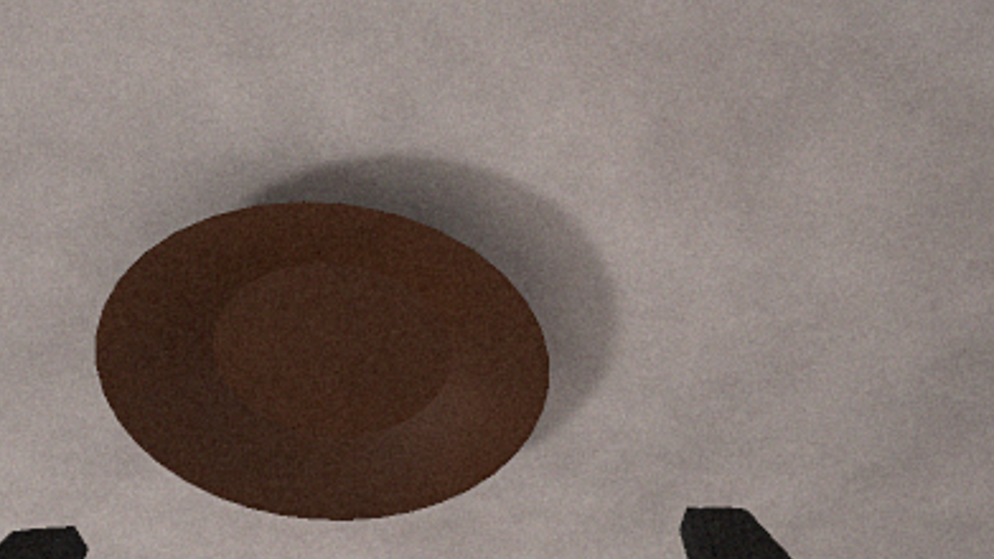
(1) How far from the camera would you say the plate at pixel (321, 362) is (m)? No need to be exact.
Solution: 0.26 metres
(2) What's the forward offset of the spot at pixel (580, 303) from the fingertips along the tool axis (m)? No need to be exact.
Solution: 0.13 metres
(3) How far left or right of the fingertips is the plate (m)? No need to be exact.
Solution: 0.04 metres left
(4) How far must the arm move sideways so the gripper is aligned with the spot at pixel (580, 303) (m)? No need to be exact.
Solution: 0.05 metres right
